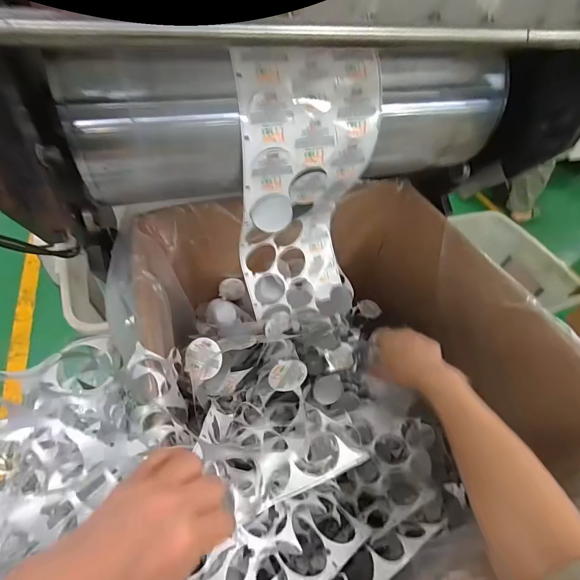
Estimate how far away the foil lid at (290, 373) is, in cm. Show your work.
Edge pixels: (268, 375), (307, 375)
True span ≈ 5.3 cm
Span in the image = 307 − 268 = 39 px
Focal length ≈ 340 px
Distance from the camera = focal length × true span ÷ span in the image = 340 × 5.3 ÷ 39 = 46.2 cm
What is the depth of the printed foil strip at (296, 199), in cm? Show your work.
Edge pixels: (304, 48), (316, 310)
True span ≈ 37.9 cm
Span in the image = √((316 − 304)² + (310 − 48)²) = 262 px
Distance from the camera = focal length × true span ÷ span in the image = 340 × 37.9 ÷ 262 = 49.2 cm
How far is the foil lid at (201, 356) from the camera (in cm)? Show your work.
Edge pixels: (203, 337), (203, 380)
True span ≈ 5.8 cm
Span in the image = 380 − 337 = 43 px
Distance from the camera = focal length × true span ÷ span in the image = 340 × 5.8 ÷ 43 = 45.9 cm
